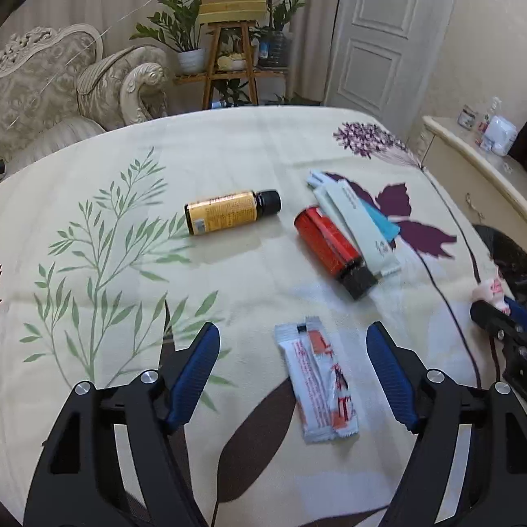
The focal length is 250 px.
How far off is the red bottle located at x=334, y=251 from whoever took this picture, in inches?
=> 6.3 in
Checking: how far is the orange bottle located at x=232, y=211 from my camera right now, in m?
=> 0.171 m
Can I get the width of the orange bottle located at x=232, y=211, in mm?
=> 24 mm
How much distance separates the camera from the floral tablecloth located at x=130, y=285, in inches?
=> 5.8 in
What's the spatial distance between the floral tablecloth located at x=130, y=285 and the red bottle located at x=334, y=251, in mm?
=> 141 mm
